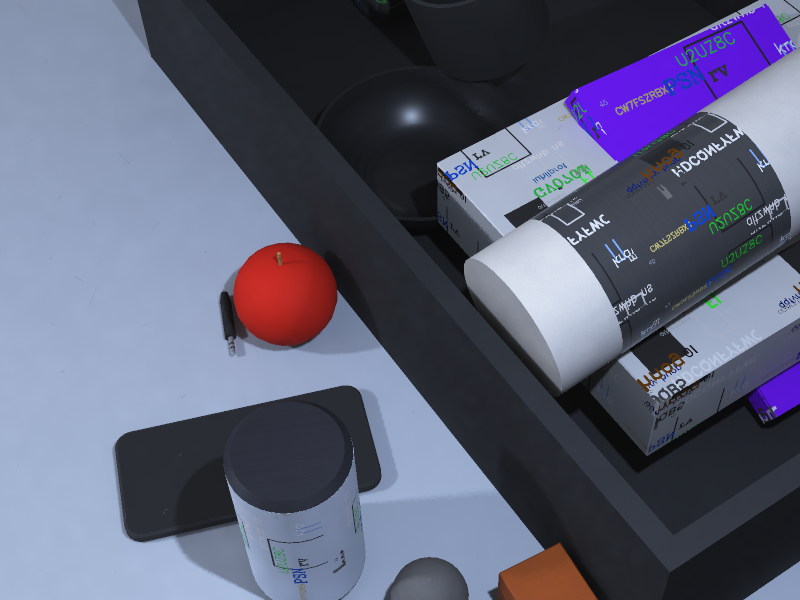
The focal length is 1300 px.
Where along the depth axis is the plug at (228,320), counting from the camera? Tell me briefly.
33.5 inches from the camera.
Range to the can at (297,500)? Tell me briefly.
Around 25.1 inches.
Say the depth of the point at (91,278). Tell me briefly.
The point at (91,278) sits about 34.9 inches away.
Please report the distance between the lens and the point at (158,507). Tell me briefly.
Roughly 30.2 inches.
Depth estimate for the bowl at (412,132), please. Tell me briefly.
I'd estimate 37.3 inches.
